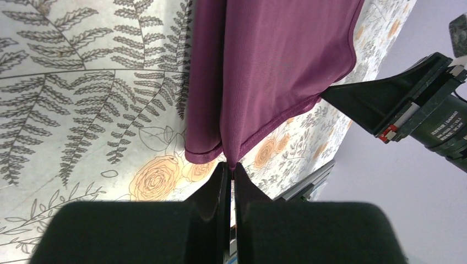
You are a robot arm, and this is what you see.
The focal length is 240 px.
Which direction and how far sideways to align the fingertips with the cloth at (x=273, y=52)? Best guess: 0.031 metres right.
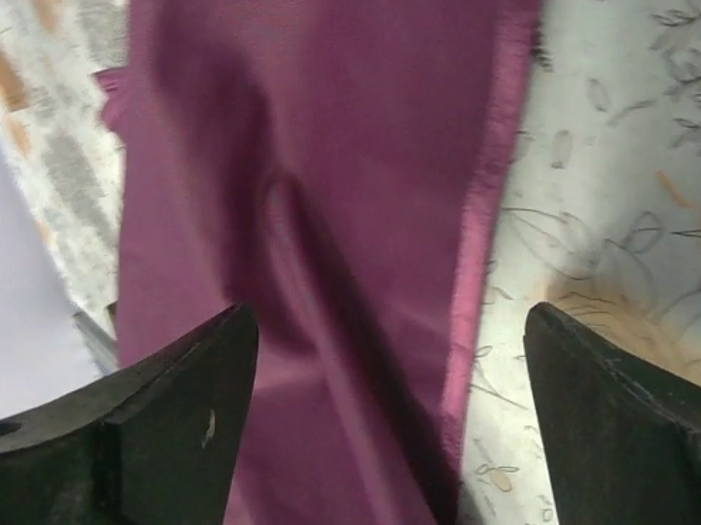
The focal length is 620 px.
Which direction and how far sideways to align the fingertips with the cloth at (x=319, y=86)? Best guess: 0.021 metres left.
